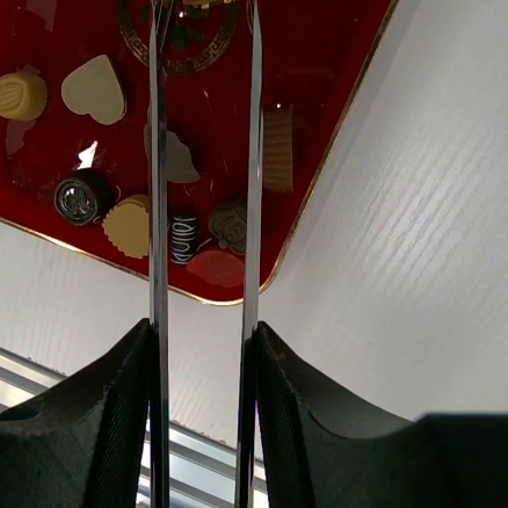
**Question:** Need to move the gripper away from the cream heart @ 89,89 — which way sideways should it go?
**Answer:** Right

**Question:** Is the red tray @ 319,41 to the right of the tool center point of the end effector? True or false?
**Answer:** True

